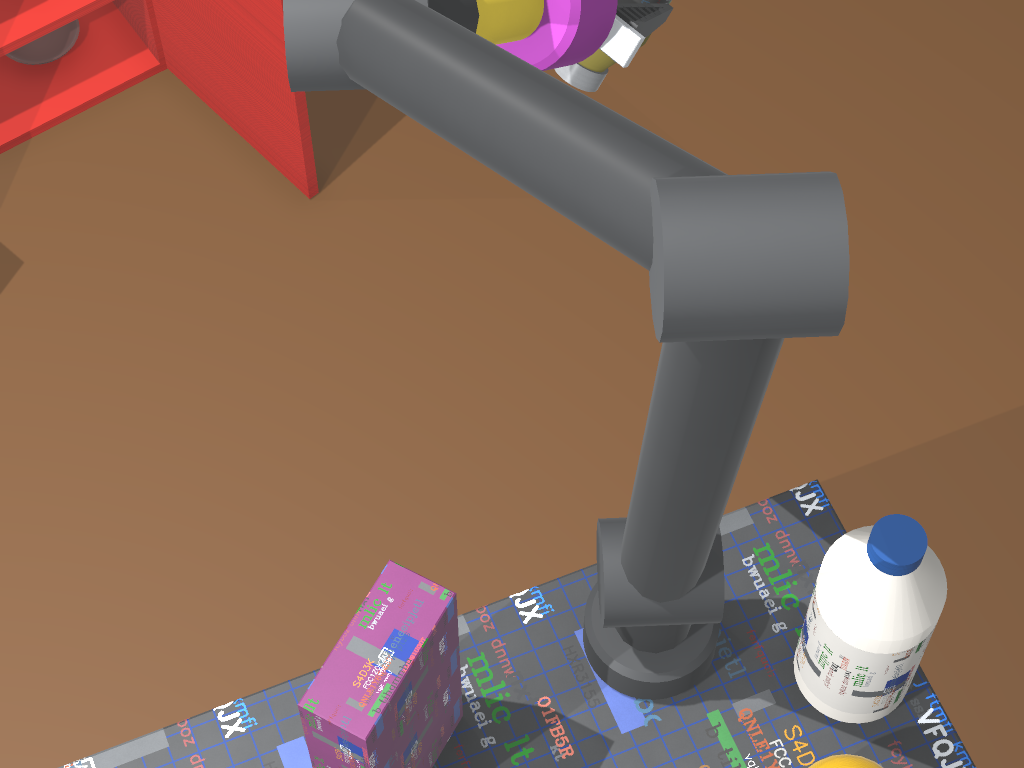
> Tell me how far it is between the box near x=388, y=679 and the bottle near x=869, y=620.
1) 16.0 cm
2) 26.3 cm
2)
> The box near x=388, y=679 and point x=930, y=655: which of them is farther from the lens?
1) the box near x=388, y=679
2) point x=930, y=655
2)
> Please tell me the depth of point x=211, y=401 as seen from the camera.
1) 475.6 cm
2) 111.3 cm
3) 230.1 cm
3)
> If you stretched a string from point x=930, y=655 straight to point x=393, y=675, how long would it be?
1) 212.0 cm
2) 658.8 cm
3) 120.3 cm
4) 373.7 cm
3)
> Give me the depth of the bottle near x=869, y=620.
1) 79.7 cm
2) 112.2 cm
3) 40.2 cm
4) 56.6 cm
2)
> Find the depth of point x=910, y=644.
1) 54.9 cm
2) 113.7 cm
2)
> What depth does the camera see point x=393, y=675 at?
1) 106.0 cm
2) 63.5 cm
1)
